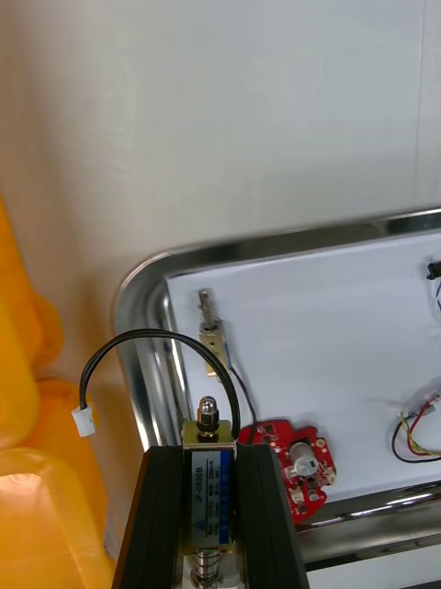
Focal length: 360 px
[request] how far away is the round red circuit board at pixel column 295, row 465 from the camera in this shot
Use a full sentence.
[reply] The camera depth at the round red circuit board at pixel column 295, row 465 is 24.0 centimetres.
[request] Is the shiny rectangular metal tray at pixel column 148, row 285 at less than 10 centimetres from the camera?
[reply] No
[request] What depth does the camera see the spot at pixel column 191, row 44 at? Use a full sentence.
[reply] In camera coordinates, the spot at pixel column 191, row 44 has a depth of 17.4 centimetres.
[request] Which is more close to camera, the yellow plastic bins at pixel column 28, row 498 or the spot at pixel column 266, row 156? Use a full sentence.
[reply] When the yellow plastic bins at pixel column 28, row 498 and the spot at pixel column 266, row 156 are compared by distance to the camera, the closer is the spot at pixel column 266, row 156.
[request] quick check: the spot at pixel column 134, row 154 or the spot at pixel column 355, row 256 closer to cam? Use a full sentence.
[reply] The spot at pixel column 134, row 154 and the spot at pixel column 355, row 256 differ in depth, and the closer of them is the spot at pixel column 134, row 154.
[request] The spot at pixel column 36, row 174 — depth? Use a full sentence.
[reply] The distance from the camera to the spot at pixel column 36, row 174 is 18.5 centimetres.
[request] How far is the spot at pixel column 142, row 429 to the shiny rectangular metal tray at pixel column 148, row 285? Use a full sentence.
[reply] As the crow flies, the spot at pixel column 142, row 429 to the shiny rectangular metal tray at pixel column 148, row 285 is 8.5 centimetres.
